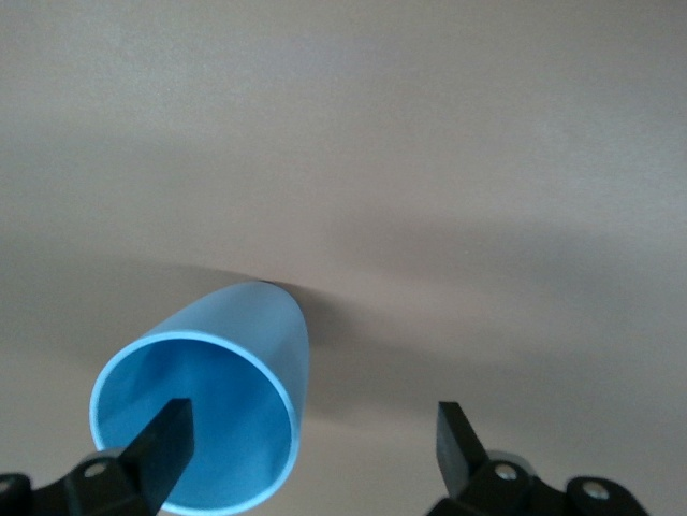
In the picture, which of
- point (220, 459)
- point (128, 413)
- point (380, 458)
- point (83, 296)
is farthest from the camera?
point (380, 458)

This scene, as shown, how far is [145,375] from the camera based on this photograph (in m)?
0.179

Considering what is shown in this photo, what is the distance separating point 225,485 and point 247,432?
0.032 m

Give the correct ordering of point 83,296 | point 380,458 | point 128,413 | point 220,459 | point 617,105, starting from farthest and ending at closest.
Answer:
1. point 380,458
2. point 83,296
3. point 617,105
4. point 220,459
5. point 128,413

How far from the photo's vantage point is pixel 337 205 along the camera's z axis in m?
0.237

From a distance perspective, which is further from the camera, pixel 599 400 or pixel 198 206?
pixel 599 400

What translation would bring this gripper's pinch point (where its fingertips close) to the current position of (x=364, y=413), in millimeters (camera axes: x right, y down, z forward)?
(23, 39, 104)

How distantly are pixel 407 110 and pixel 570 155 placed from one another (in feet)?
0.306

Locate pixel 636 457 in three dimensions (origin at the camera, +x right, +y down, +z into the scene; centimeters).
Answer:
(18.9, 12.9, 26.9)

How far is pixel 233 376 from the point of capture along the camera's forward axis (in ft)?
0.783

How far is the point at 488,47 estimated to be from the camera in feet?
0.706

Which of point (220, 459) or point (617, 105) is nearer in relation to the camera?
point (220, 459)

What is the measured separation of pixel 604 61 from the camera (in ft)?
0.705

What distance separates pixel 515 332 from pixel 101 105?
0.273 m

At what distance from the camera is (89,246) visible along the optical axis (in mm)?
248

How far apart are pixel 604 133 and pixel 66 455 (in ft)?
1.295

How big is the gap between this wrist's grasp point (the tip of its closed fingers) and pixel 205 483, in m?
0.062

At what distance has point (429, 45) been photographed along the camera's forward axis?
21.6cm

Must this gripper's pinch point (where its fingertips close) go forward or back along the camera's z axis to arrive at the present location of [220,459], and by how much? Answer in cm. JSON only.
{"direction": "forward", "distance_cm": 2.5}

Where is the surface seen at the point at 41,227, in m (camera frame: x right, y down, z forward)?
(-0.182, -0.019, 0.246)

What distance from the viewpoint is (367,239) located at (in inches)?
9.48

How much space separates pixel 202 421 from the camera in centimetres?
20.4

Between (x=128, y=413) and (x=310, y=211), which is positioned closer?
(x=128, y=413)

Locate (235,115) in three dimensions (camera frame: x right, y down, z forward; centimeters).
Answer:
(-6.1, -7.9, 22.7)

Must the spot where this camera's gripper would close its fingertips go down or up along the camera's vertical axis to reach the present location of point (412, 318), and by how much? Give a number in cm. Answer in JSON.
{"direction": "up", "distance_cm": 2.4}

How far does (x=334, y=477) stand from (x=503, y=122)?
247mm

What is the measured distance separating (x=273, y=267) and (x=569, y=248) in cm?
17.3
